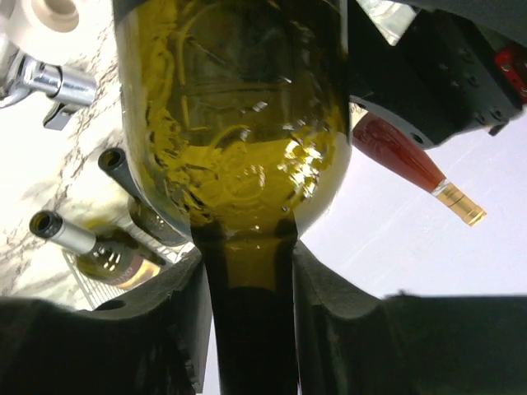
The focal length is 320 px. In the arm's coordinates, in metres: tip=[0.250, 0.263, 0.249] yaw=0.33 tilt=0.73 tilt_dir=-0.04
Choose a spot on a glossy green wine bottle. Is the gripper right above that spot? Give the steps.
Glossy green wine bottle: at (236, 115)
Going straight down, the gripper lands at: (76, 39)
Offset right in the picture ≈ 0.008 m
Offset up in the picture ≈ 0.071 m, ignoring height (the point only appears below the landing spot because of the viewpoint)
Picture right, in the arm's axes = (cos(yaw), sin(yaw)) = (cos(0.33), sin(0.33)) = (0.946, 0.324)
Picture up, in the arm's axes = (-sin(yaw), cos(yaw)) = (-0.324, 0.946)
Move = offset right × picture right + offset up × picture up = 0.008 × (0.946, 0.324) + 0.071 × (-0.324, 0.946) = (-0.015, 0.070) m
Goal = tip + move = (0.250, 0.263) + (-0.015, 0.070) = (0.235, 0.333) m
Length of the move = √((-0.015)² + 0.070²) = 0.072 m
Lined up (within 0.02 m)? 0.072 ≥ 0.02, so no
